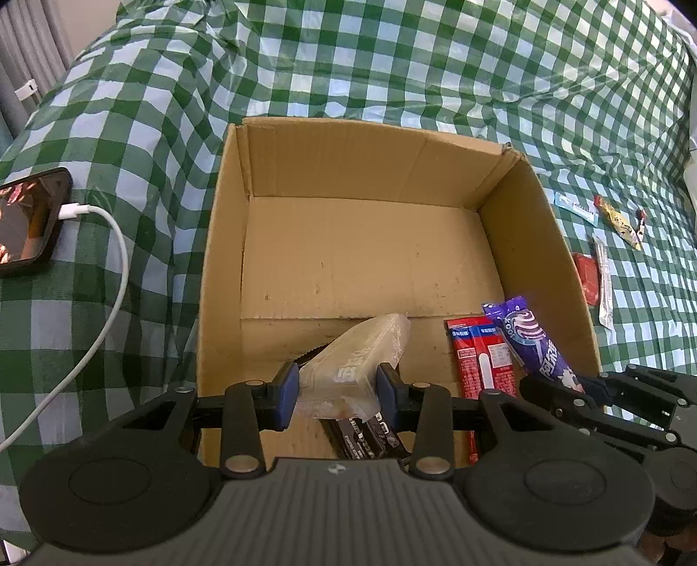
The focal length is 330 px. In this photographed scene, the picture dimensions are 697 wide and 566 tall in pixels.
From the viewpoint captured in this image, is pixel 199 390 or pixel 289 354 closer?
pixel 199 390

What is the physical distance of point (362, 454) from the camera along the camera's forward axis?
0.225m

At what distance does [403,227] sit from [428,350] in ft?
0.423

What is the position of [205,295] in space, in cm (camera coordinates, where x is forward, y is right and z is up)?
(17.0, -7.4, -0.2)

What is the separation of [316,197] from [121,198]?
0.192 meters

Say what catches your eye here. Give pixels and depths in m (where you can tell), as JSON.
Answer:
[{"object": "phone", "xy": [26, 222]}, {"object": "cardboard box", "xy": [375, 161], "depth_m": 0.282}, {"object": "clear puffed-rice bar", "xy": [355, 364]}]

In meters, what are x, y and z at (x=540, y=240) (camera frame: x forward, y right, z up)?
(0.256, 0.186, 0.048)

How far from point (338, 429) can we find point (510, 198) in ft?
0.902

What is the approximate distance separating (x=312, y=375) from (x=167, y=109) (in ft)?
0.960

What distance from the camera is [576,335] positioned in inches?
8.35

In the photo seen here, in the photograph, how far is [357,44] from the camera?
397 mm

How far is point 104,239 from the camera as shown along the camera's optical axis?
7.22 inches

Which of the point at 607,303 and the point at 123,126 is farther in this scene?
the point at 607,303

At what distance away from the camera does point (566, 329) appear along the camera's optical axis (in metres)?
0.225

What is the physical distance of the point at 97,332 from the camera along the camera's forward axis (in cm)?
16.8

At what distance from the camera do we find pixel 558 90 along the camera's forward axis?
420 mm

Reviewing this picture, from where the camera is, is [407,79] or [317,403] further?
[407,79]

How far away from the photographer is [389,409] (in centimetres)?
10.8
